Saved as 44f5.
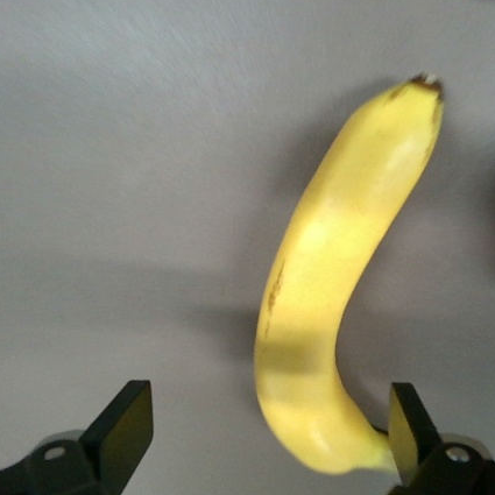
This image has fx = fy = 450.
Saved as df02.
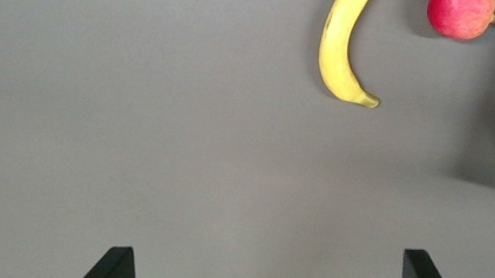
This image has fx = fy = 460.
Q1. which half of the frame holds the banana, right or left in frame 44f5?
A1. right

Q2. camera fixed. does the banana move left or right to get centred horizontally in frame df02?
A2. left

